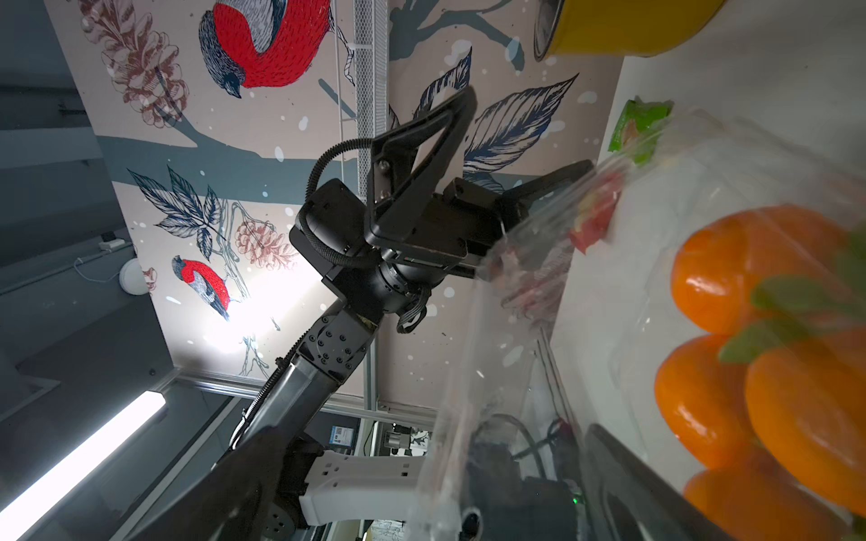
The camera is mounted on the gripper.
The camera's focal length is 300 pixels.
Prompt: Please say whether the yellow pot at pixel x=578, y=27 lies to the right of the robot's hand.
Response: yes

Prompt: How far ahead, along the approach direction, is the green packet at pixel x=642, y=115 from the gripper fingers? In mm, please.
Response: 279

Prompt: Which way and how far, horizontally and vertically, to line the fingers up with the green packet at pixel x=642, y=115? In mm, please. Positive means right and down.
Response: 212, -79

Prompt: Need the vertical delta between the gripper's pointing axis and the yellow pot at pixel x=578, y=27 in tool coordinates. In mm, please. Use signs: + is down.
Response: -141

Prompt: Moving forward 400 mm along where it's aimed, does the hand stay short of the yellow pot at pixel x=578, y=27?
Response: no

